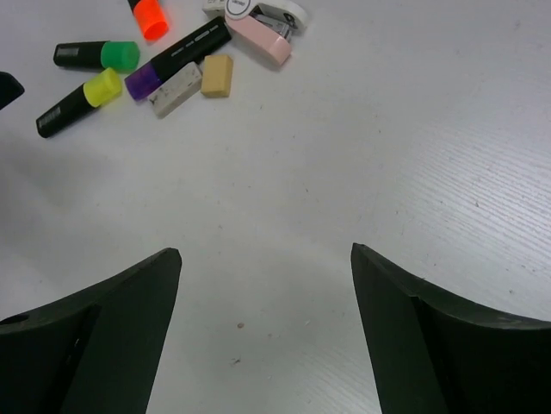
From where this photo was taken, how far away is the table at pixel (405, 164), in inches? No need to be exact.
9

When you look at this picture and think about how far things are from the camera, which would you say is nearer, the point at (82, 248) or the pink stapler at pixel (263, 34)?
pink stapler at pixel (263, 34)

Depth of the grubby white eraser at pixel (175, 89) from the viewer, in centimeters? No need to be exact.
29

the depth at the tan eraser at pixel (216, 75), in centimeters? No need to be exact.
28

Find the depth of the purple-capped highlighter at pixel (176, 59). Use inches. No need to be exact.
12

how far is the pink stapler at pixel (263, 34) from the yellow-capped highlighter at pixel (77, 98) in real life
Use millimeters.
194

